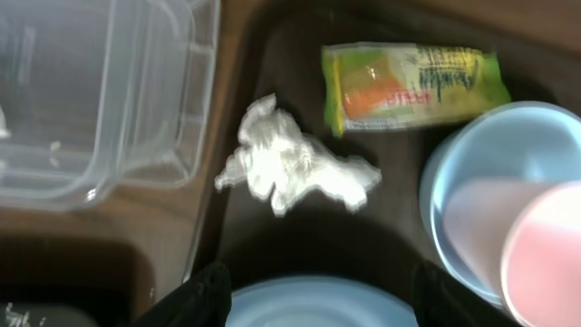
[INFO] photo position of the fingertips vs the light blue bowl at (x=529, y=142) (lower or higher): lower
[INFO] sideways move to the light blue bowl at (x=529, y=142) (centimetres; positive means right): +14.4
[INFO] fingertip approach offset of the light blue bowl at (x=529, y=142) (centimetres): 12.9
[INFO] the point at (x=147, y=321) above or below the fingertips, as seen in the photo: below
